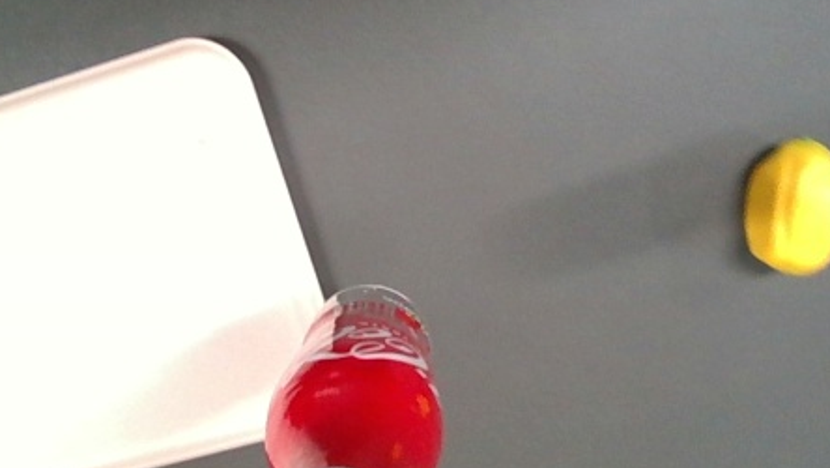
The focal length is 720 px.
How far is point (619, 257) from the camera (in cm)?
47.6
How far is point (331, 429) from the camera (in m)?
0.18
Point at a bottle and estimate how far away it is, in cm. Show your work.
Location: (356, 409)
Edge pixels: (269, 465), (436, 467)
Size in pixels = sqrt((436 - 269)^2 + (467 - 465)^2) = 167 px
Real size: about 4.2 cm
Depth = focal length * real size / size in pixels = 720 * 4.2 / 167 = 18.1 cm
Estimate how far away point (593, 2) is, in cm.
42.7
